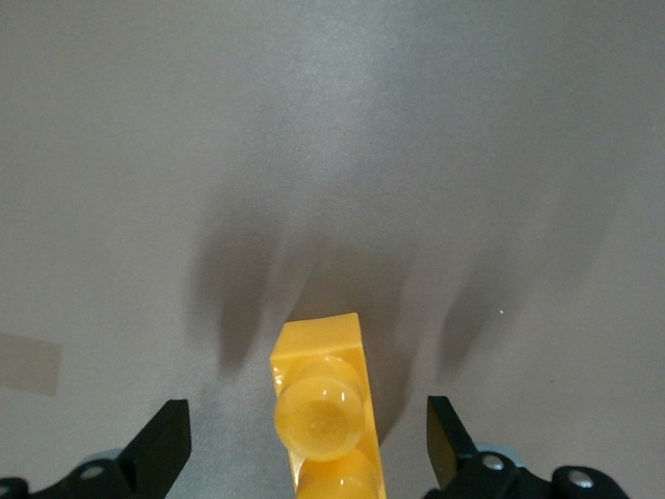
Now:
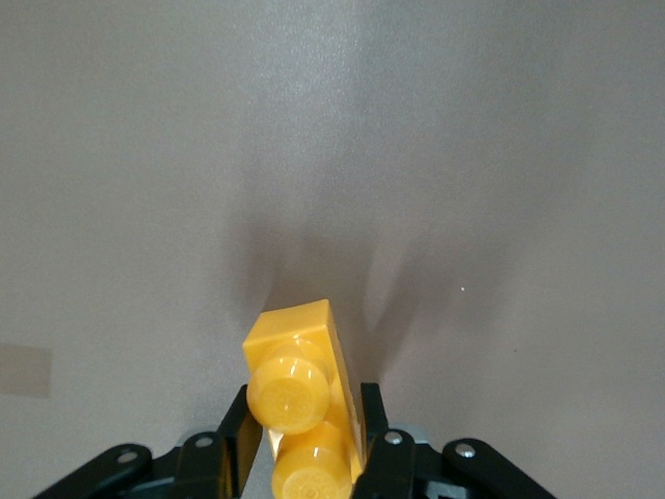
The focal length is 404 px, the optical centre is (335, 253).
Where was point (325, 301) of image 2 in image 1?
[355, 315]
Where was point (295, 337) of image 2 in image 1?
[325, 353]
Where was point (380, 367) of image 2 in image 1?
[407, 389]
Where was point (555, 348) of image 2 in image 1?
[595, 383]
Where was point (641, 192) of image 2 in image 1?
out of view
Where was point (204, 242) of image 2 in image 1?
[231, 243]
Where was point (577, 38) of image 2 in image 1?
[645, 54]
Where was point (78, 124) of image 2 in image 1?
[109, 109]
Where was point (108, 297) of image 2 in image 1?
[126, 294]
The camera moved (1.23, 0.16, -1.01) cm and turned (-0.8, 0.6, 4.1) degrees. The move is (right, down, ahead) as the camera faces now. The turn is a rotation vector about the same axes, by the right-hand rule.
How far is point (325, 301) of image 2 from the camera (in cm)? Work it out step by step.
Same point in image 1: (355, 315)
Lens distortion: small
With the camera's turn undone = (355, 315) rotated by (0.8, -0.6, -4.1) degrees = (355, 308)
Disparity in x = 355 − 325 = 30 px
Pixels from centre = 355 − 335 = 20 px
Depth = (focal length × move right − pixels from centre × move ahead) / disparity = (404 × 1.23 − 20 × (-1.01)) / 30 = (496.92 − (-20.2)) / 30 = 517.12 / 30 = 17.2 cm
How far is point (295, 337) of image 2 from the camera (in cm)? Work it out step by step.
Same point in image 1: (325, 353)
Lens distortion: small
With the camera's turn undone = (325, 353) rotated by (0.8, -0.6, -4.1) degrees = (328, 348)
Disparity in x = 328 − 295 = 33 px
Pixels from centre = 328 − 335 = -7 px
Depth = (focal length × move right − pixels from centre × move ahead) / disparity = (404 × 1.23 − (-7) × (-1.01)) / 33 = (496.92 − 7.07) / 33 = 489.85 / 33 = 14.8 cm
